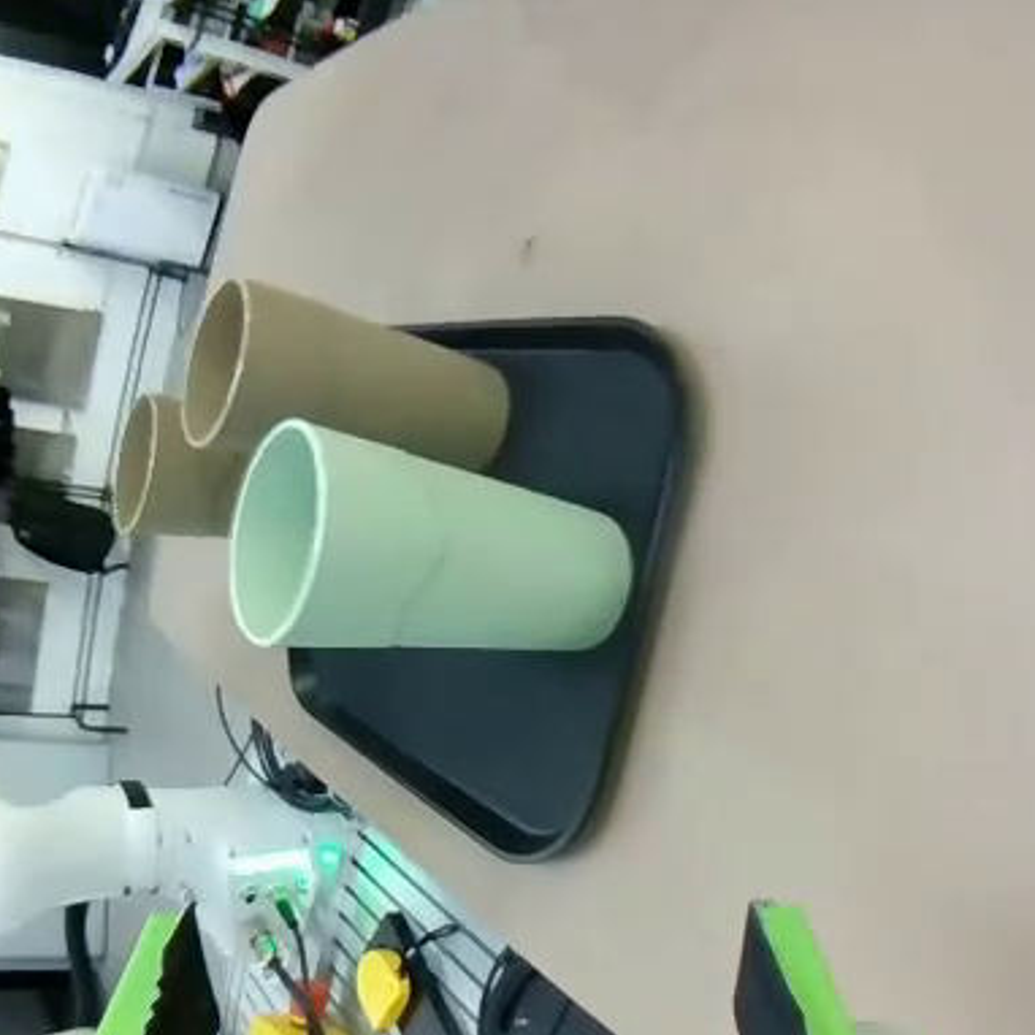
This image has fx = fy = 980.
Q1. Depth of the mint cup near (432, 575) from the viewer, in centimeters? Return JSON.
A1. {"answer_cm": 37}

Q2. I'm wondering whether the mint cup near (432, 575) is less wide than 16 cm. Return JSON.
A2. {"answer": true}

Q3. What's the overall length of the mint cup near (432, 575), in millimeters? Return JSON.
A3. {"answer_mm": 174}

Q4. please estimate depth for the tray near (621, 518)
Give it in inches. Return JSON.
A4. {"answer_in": 17}

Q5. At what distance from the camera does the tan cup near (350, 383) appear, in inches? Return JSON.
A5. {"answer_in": 18}

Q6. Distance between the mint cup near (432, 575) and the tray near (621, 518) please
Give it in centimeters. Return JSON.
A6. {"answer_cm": 12}

